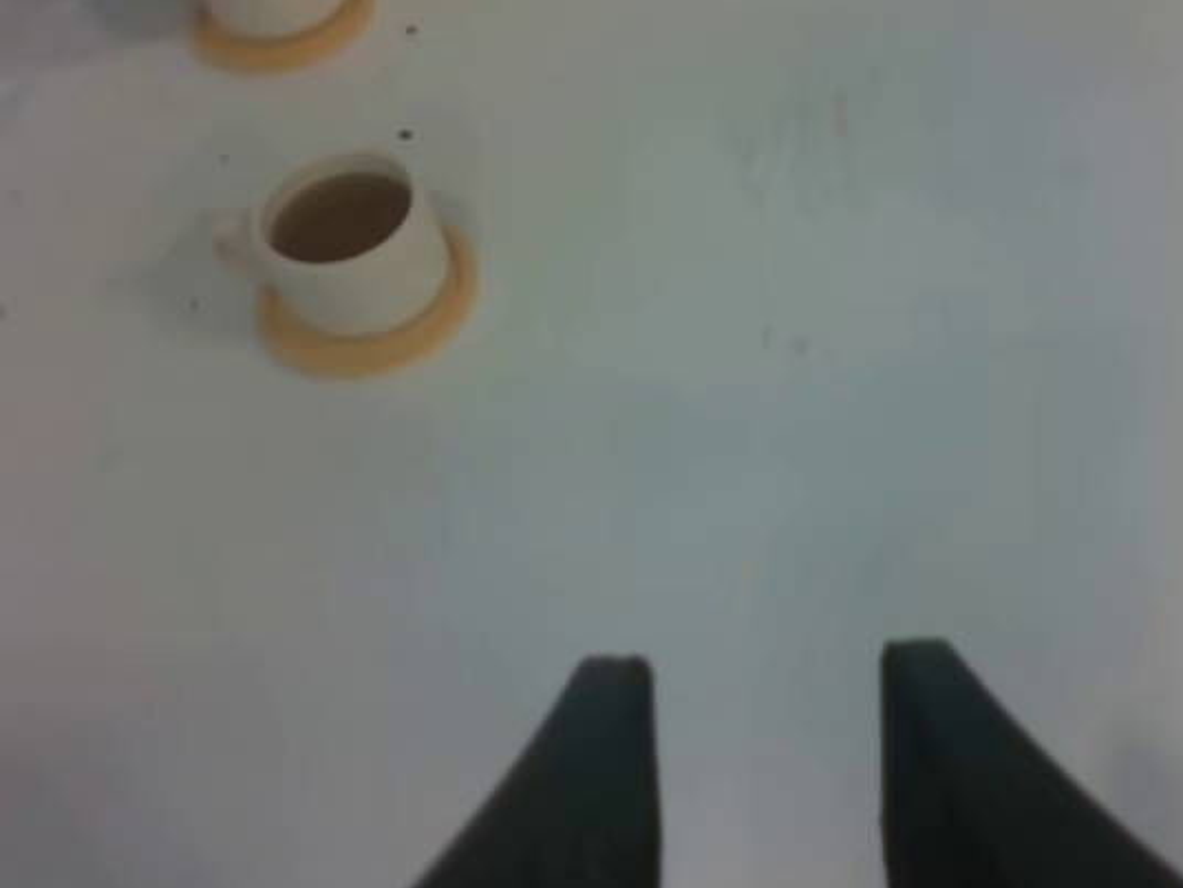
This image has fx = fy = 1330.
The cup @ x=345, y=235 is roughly 5.8 cm across.
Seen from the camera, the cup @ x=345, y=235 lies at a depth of 47.5 cm.
